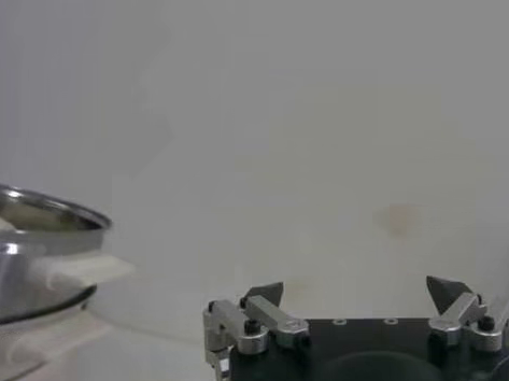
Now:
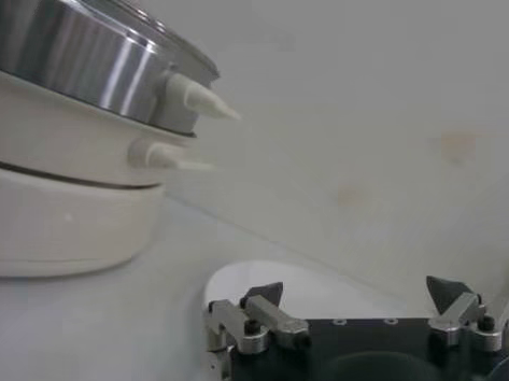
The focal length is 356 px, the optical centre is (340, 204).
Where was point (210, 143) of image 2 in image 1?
[144, 260]
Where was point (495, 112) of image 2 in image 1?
[426, 178]
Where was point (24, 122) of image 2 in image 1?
out of view
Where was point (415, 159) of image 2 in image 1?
[356, 238]
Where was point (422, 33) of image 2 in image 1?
[339, 118]
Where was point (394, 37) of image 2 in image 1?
[312, 125]
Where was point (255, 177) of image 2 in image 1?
[196, 285]
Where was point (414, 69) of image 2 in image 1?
[338, 152]
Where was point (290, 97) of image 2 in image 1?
[219, 200]
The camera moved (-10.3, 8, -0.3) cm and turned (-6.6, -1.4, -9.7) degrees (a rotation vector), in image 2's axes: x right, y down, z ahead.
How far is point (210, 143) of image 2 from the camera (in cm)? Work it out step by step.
In image 1: (144, 260)
Lens distortion: small
Without the rotation = (144, 260) rotated by (6.6, 1.4, 9.7) degrees = (153, 186)
Disparity in x = 153 - 210 = -57 px
Pixels from centre = 153 - 340 = -187 px
Depth = (focal length * move right - pixels from centre * move ahead) / disparity = (356 * (-10.3) - (-187) * (-0.3)) / (-57) = (-3666.8 - 56.1) / (-57) = -3722.9 / (-57) = 65.3 cm
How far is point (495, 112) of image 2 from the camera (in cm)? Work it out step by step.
In image 1: (426, 178)
Lens distortion: small
Without the rotation = (426, 178) rotated by (6.6, 1.4, 9.7) degrees = (443, 152)
Disparity in x = 443 - 495 = -52 px
Pixels from centre = 443 - 340 = 103 px
Depth = (focal length * move right - pixels from centre * move ahead) / disparity = (356 * (-10.3) - 103 * (-0.3)) / (-52) = (-3666.8 - (-30.9)) / (-52) = -3635.9 / (-52) = 69.9 cm
